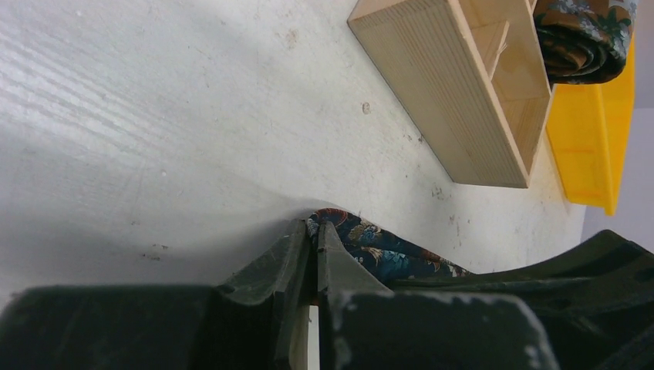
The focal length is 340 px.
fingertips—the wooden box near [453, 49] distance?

Around 11 cm.

